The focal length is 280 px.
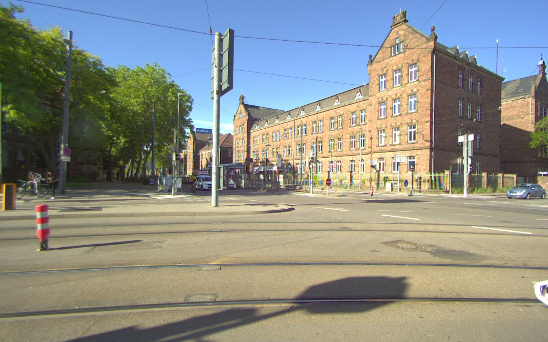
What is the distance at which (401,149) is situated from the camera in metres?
37.3

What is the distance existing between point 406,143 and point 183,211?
3403 centimetres

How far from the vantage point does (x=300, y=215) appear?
9729 millimetres

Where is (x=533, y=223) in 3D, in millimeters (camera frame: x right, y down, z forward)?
(8420, 1596, 9197)

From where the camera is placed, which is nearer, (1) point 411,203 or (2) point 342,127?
(1) point 411,203

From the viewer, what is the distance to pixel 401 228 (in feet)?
25.7

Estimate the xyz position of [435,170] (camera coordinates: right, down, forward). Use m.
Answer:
(20.12, -0.27, 35.41)

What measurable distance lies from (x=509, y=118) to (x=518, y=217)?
5937 cm

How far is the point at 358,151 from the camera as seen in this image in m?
45.1

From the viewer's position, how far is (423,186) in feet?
109

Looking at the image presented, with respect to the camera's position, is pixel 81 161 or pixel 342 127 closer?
pixel 342 127

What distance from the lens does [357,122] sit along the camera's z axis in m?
45.4

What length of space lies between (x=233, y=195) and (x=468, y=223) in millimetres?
12955

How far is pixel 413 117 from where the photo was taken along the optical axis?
36037 millimetres

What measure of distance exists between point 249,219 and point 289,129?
55340 mm

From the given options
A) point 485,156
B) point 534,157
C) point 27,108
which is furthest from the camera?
point 534,157

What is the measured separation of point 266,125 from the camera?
70598 mm

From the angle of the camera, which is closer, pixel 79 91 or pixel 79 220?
pixel 79 220

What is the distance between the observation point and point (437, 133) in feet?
117

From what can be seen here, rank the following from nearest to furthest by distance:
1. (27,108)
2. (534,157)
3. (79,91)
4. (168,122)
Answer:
(27,108) → (79,91) → (168,122) → (534,157)

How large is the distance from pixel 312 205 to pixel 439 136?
101 ft

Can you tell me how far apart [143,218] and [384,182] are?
3336cm

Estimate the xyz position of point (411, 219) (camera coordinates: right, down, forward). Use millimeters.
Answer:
(4560, 1496, 9461)
